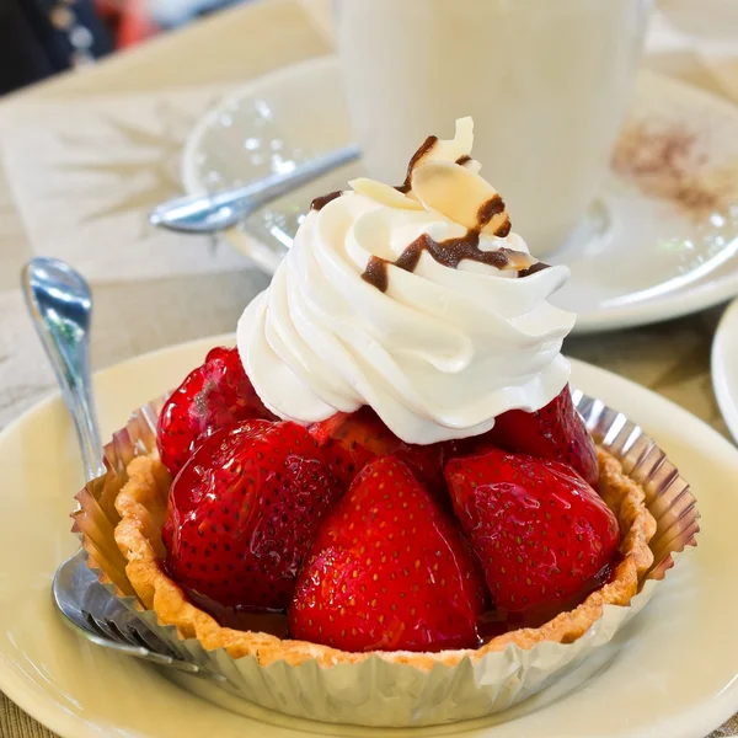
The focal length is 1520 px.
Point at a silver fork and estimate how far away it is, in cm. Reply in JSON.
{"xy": [73, 375], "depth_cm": 31.9}
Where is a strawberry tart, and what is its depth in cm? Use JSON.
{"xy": [388, 448], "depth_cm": 27.3}
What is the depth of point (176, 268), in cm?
41.5
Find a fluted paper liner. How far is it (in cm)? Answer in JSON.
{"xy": [374, 673], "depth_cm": 23.9}
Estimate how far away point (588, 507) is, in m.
0.266
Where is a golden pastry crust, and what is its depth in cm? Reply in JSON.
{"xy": [269, 647], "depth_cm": 24.7}
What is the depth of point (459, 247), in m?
0.269
